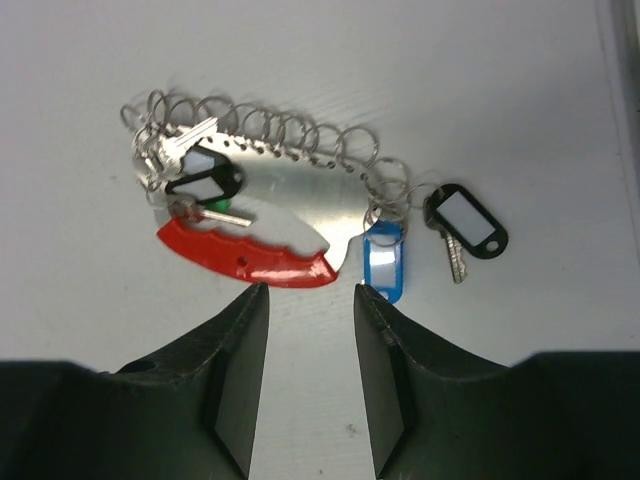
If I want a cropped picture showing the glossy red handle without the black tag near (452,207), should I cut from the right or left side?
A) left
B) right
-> B)
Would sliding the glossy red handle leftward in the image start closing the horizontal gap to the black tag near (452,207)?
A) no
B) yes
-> A)
